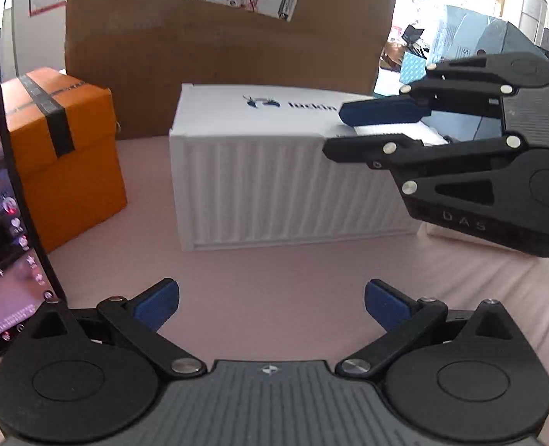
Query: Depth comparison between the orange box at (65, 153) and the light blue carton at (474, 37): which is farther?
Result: the light blue carton
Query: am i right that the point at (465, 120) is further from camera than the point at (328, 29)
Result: yes
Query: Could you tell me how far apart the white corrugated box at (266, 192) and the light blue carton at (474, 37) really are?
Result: 0.499 m
